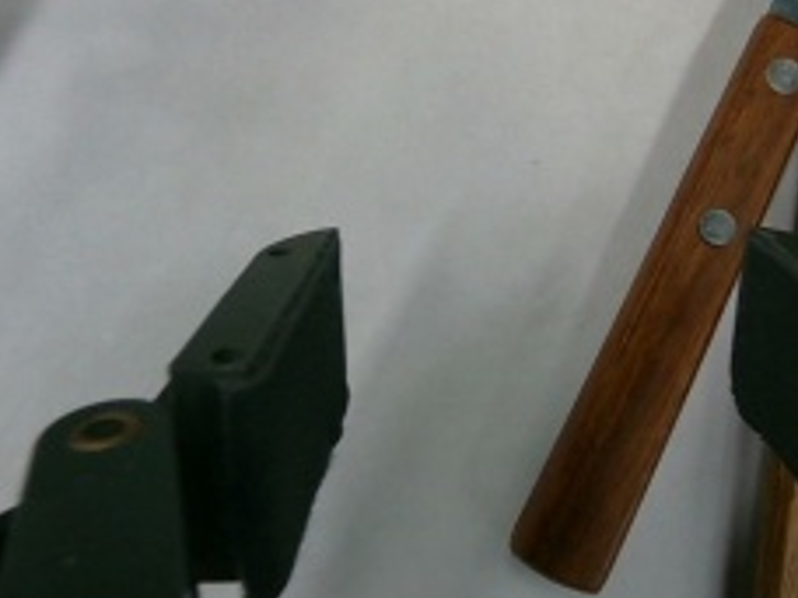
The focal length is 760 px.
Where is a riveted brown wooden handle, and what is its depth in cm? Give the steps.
Position in the image: (575, 519)
Edges: (551, 575), (794, 28)
Apparent size = sqrt((794 - 551)^2 + (575 - 28)^2) = 599 px
Real size ≈ 10.2 cm
Depth = focal length * real size / apparent size = 760 * 10.2 / 599 = 12.9 cm
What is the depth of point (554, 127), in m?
0.14
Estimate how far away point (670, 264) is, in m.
0.13
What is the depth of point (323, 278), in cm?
8.8
